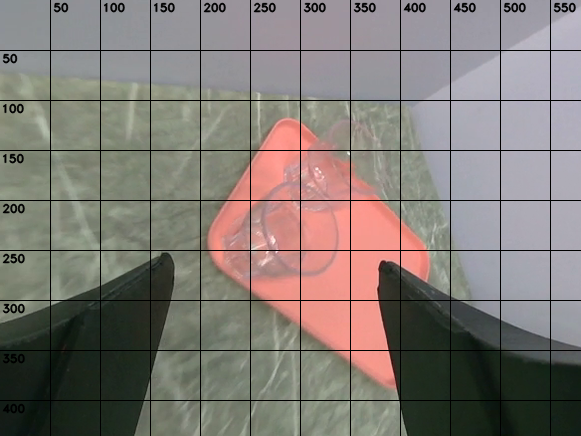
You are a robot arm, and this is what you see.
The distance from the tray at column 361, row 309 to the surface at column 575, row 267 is 34 centimeters.
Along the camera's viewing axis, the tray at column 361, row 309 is 47 centimeters out.
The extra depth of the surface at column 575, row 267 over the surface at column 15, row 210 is 26 centimeters.
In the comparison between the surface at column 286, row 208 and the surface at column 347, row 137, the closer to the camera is the surface at column 286, row 208.
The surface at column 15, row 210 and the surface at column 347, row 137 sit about 41 centimeters from each other.
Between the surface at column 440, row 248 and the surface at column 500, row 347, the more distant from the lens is the surface at column 440, row 248.
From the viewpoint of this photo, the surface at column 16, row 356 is 7 centimeters away.
